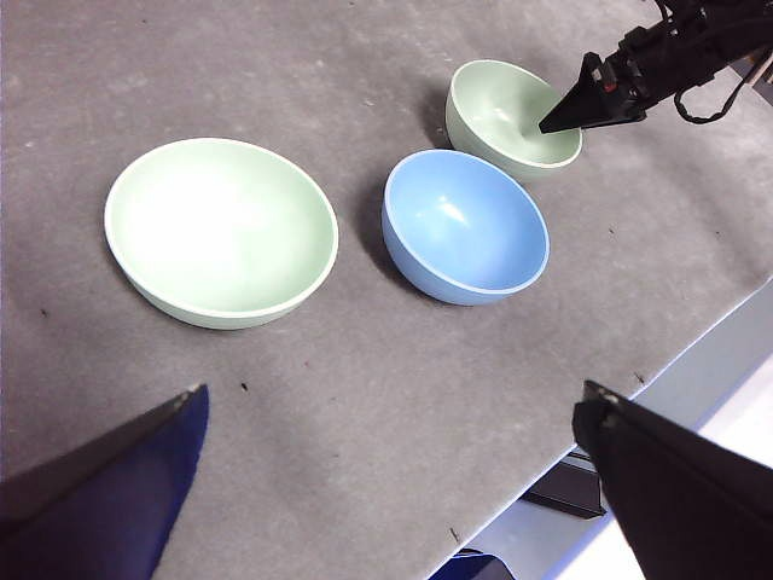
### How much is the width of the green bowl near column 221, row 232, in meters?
0.138 meters

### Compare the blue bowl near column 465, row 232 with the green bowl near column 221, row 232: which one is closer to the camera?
the green bowl

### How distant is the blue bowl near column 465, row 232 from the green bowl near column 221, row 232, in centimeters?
20.2 centimeters

